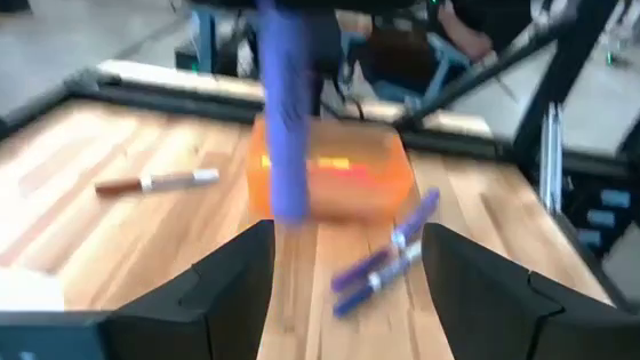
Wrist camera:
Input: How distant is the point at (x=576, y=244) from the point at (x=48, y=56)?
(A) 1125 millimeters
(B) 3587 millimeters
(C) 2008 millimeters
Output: (B)
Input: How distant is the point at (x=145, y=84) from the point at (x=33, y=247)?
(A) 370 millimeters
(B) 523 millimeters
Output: (A)
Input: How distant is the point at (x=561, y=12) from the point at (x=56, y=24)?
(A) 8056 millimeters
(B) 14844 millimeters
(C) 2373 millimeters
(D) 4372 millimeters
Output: (D)
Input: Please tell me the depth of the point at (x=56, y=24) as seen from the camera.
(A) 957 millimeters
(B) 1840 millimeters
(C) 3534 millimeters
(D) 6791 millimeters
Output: (C)
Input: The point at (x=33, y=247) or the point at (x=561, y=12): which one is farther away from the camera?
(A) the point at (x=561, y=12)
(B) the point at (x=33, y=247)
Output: (A)
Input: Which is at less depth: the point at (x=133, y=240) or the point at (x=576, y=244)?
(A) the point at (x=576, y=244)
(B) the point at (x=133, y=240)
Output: (B)
